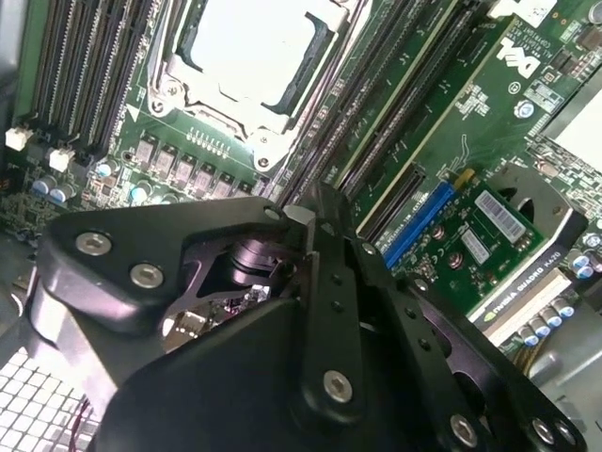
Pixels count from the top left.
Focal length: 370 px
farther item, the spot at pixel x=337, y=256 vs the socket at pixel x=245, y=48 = the socket at pixel x=245, y=48
